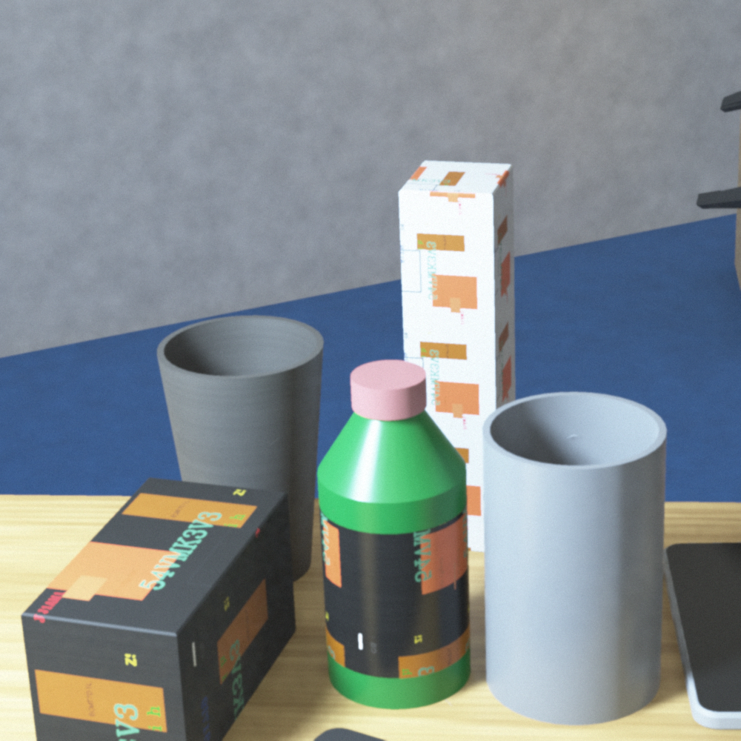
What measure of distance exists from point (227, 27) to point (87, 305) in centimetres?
56.0

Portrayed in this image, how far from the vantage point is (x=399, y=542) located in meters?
0.750

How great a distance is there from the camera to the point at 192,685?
28.64 inches

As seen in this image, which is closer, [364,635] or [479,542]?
[364,635]

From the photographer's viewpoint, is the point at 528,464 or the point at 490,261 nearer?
the point at 528,464

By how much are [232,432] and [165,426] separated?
230.3 centimetres

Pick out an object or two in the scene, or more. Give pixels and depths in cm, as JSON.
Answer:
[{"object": "cup", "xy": [249, 410], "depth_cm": 82.9}, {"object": "mug", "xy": [573, 556], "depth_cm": 73.5}]

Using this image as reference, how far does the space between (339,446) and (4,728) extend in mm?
180

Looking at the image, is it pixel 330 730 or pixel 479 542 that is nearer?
pixel 330 730

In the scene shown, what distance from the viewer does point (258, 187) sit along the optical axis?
3.519 meters

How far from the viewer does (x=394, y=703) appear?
0.779 meters

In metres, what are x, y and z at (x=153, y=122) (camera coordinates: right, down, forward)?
(-0.384, -0.440, 3.390)

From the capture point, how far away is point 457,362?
86.5 centimetres

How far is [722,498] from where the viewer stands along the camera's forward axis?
2809 mm

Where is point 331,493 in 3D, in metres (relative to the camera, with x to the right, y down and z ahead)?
(-0.015, 0.048, 0.756)

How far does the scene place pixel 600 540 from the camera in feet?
2.406

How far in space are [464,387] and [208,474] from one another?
122 millimetres

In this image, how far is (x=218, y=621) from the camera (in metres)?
0.749
